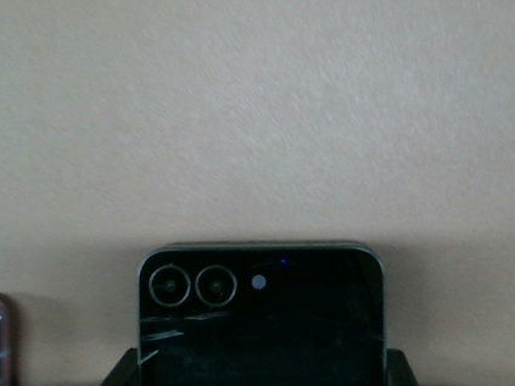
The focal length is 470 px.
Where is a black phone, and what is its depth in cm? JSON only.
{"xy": [262, 335], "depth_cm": 13.3}
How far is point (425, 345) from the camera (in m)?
0.146
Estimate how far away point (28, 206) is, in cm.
15.0
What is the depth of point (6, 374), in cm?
14.4
